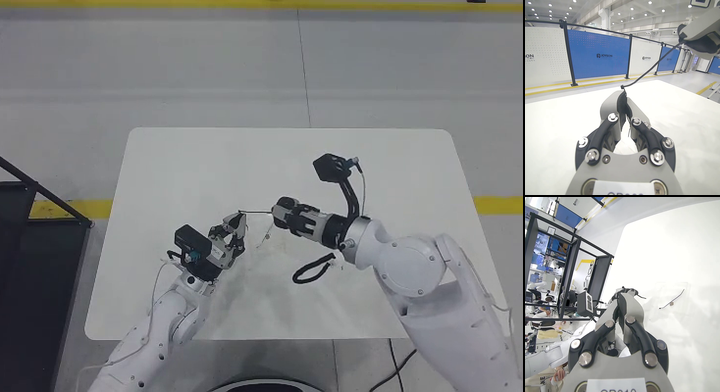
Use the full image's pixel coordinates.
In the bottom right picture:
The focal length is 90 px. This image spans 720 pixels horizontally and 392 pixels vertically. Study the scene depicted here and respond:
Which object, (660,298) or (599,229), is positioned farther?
(599,229)

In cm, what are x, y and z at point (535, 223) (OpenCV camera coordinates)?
(-64.1, -52.6, 56.0)

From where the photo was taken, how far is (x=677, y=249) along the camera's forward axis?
0.306m

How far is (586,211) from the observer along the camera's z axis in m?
3.191

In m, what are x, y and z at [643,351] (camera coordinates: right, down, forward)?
(0.014, 0.040, 0.062)

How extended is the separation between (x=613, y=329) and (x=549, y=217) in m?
5.656

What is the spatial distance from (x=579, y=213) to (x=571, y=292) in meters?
3.272

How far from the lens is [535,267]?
10.574ft

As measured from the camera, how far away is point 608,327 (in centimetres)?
7.9

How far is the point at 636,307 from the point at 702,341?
0.855 ft

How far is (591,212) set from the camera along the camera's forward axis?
3215 mm

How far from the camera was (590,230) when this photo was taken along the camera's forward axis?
3062 millimetres

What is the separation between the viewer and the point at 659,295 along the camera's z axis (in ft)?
1.081

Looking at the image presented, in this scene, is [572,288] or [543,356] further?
[572,288]

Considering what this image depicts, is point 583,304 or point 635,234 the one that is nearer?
point 583,304

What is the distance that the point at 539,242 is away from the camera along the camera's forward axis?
310.3cm

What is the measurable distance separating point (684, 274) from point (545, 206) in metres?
5.584
